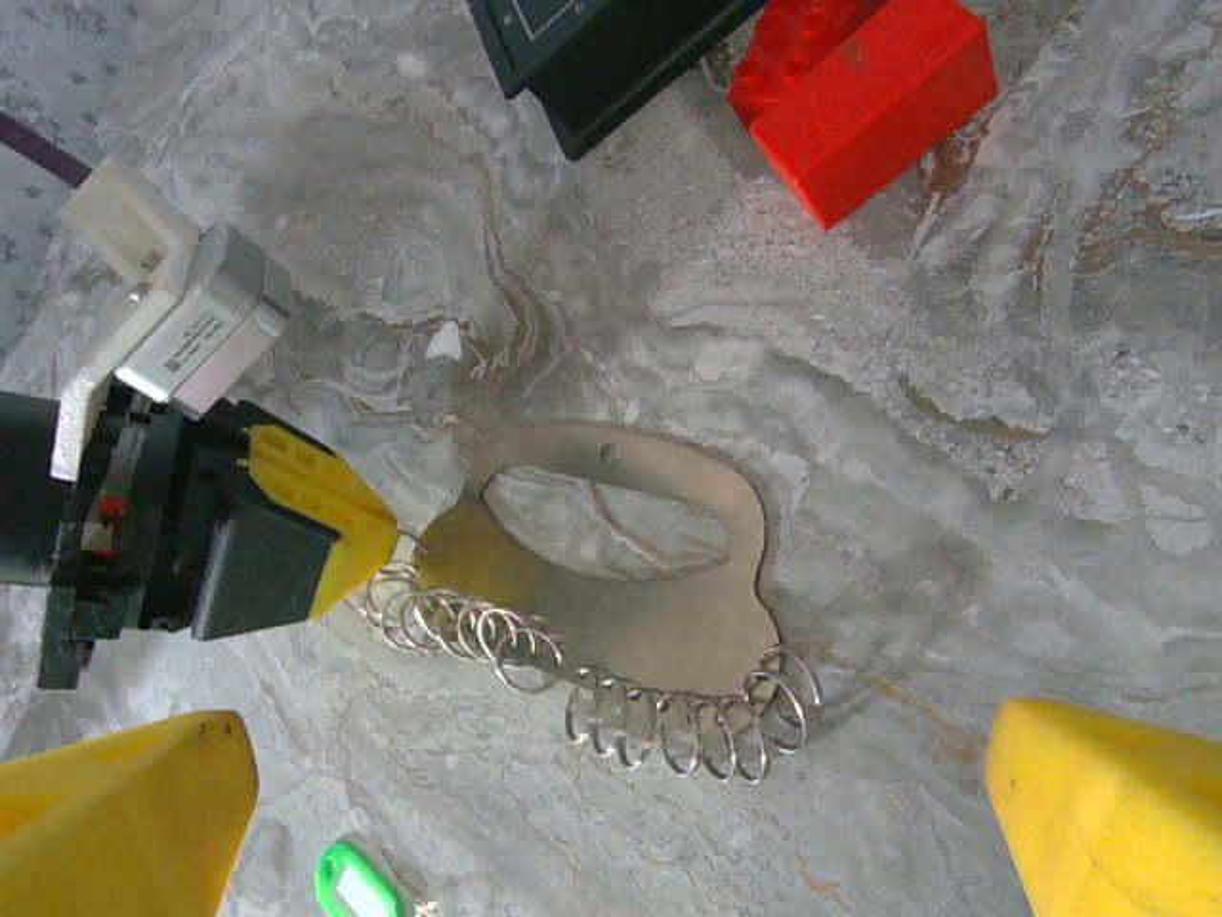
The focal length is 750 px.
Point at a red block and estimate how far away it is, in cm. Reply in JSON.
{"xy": [909, 77], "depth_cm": 19.8}
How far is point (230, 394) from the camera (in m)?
0.40
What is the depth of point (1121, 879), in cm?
7.2
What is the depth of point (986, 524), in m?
0.19
